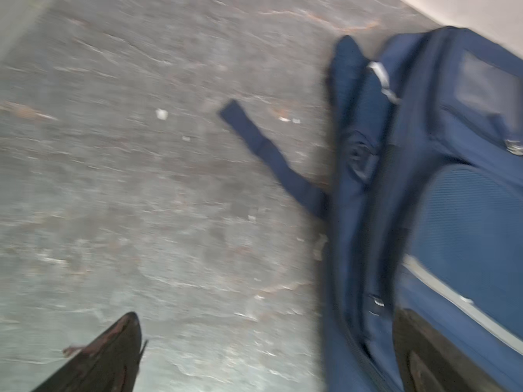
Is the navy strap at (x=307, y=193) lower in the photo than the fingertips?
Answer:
No.
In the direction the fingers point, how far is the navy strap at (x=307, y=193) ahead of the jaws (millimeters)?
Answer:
184 millimeters along the approach axis.
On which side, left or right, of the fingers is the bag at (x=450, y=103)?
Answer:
Right, that's it.
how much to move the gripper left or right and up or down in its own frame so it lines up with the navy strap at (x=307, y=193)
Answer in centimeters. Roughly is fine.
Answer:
Go 4 centimeters to the right and 4 centimeters down.
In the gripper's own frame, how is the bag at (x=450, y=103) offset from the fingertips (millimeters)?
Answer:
The fingertips will meet the bag at (x=450, y=103) after a gripper-frame move of 193 millimeters to the right, 37 millimeters up and 217 millimeters forward.
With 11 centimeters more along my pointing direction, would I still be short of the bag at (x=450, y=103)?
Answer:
yes
